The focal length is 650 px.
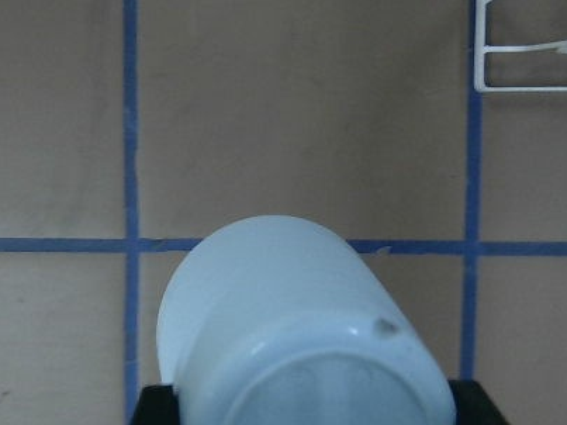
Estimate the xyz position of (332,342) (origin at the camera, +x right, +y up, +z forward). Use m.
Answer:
(0.010, -0.026, 0.133)

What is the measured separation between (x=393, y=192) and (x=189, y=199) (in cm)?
14.2

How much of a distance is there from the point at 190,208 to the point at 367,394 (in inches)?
13.28

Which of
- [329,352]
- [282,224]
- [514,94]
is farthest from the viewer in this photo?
[514,94]

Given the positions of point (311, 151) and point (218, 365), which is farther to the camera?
point (311, 151)

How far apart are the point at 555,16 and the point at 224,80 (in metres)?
0.226

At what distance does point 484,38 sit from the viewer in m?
0.440

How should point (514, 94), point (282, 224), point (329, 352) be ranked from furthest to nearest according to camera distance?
point (514, 94), point (282, 224), point (329, 352)

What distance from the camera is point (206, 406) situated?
133 millimetres

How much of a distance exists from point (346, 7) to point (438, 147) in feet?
0.374

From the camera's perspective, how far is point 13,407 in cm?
48.1

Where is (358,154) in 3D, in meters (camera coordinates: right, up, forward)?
(0.051, 0.040, 0.453)

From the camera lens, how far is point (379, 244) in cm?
46.0

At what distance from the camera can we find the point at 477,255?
0.459 m

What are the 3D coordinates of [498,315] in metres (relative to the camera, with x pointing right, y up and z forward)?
(0.149, -0.071, 0.463)

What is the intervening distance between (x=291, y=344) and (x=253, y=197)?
12.99 inches

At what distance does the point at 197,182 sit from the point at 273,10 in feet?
0.426

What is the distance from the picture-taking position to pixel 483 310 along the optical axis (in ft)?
1.519

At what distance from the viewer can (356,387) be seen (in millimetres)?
135

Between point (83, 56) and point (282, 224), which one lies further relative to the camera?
point (83, 56)

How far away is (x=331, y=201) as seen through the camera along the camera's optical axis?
1.501 feet

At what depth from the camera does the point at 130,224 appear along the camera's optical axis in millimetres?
463

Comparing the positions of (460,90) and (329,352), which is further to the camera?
(460,90)
